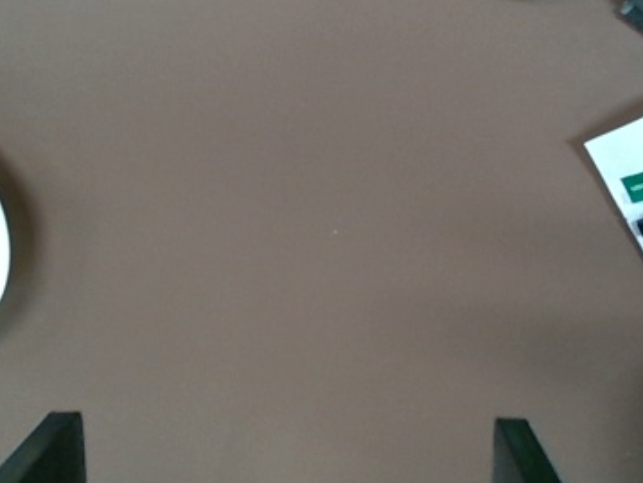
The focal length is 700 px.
Tell me the distance from the camera to the point at (171, 218). I need it in cm. A rough figure will do. Write numbers in words.
=> Fifty-eight centimetres
need distance the point at (537, 361) to the point at (358, 146)
I need it in cm. A rough figure will do. Write numbers in words.
=> Twenty-four centimetres
Give the depth of the point at (358, 146) relative to the camera. I need it in cm. A rough figure will do. Write numbers in words.
=> Fifty-five centimetres
Check whether the distance from the camera to the point at (537, 361) exceeds 40 centimetres.
=> Yes
please estimate depth for the point at (491, 320)
I need it in cm. A rough figure will do. Write numbers in words.
=> Fifty-eight centimetres
what is distance of the point at (245, 173) to the camera
I need it in cm. A rough figure will do. Write numbers in words.
=> Fifty-six centimetres
